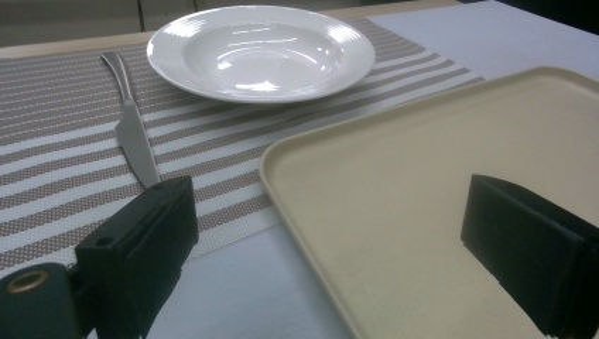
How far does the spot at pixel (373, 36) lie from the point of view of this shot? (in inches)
15.9 inches
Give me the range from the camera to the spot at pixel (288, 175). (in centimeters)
21.3 centimeters
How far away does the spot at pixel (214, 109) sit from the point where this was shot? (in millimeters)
267 millimeters
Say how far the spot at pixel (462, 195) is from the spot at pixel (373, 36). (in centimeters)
27.3 centimeters
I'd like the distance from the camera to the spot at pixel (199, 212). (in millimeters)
189 millimeters
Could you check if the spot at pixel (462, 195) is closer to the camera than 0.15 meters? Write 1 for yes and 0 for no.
0
